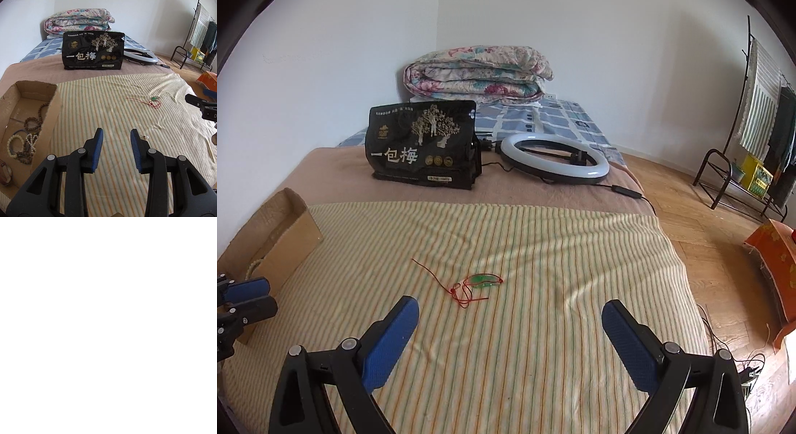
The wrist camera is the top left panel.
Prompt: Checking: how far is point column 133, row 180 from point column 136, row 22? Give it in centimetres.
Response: Point column 136, row 22 lies at a distance from point column 133, row 180 of about 186.1cm.

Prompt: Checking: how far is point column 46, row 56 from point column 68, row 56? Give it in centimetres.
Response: Point column 68, row 56 lies at a distance from point column 46, row 56 of about 28.1cm.

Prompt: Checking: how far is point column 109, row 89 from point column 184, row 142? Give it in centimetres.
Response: Point column 184, row 142 lies at a distance from point column 109, row 89 of about 27.0cm.

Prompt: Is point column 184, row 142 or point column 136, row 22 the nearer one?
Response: Weighing point column 184, row 142 against point column 136, row 22 for camera distance, the nearer is point column 184, row 142.

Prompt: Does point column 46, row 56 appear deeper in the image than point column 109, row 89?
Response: yes

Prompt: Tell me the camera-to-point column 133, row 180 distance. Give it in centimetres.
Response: From the viewpoint of this photo, point column 133, row 180 is 15.8cm away.

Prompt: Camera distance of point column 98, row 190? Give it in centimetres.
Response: The estimated depth of point column 98, row 190 from the camera is 14.2cm.

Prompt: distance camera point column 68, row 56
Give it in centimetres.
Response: Point column 68, row 56 has a depth from the camera of 32.6cm.

